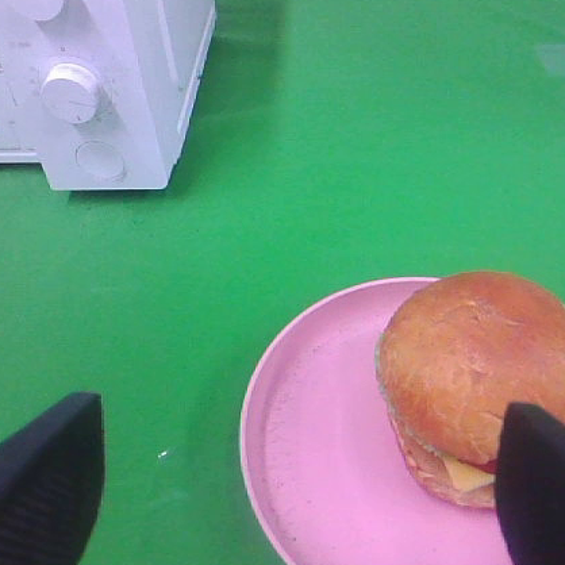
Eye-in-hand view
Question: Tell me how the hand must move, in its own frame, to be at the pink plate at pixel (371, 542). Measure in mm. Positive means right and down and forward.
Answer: (36, 180, 169)

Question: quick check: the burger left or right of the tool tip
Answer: right

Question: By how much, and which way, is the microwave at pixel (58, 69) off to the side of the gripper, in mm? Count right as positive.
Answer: -156

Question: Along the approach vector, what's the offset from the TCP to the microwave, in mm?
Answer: 370

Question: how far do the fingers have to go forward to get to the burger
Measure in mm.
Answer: 175

